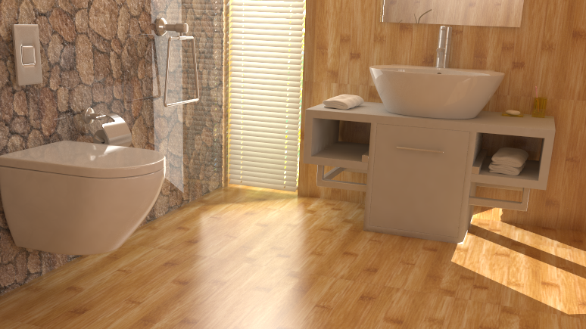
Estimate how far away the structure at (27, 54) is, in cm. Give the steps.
Endpoints: (25, 24), (29, 84)
True size ≈ 21.0 cm
Size in pixels = sqrt((29 - 25)^2 + (84 - 24)^2) = 60 px
Focal length ≈ 670 px
Distance from the camera = focal length * true size / size in pixels = 670 * 21.0 / 60 = 234.5 cm
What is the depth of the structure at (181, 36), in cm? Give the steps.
Endpoints: (161, 17), (170, 106)
True size ≈ 42.0 cm
Size in pixels = sqrt((170 - 161)^2 + (106 - 17)^2) = 89 px
Distance from the camera = focal length * true size / size in pixels = 670 * 42.0 / 89 = 316.2 cm
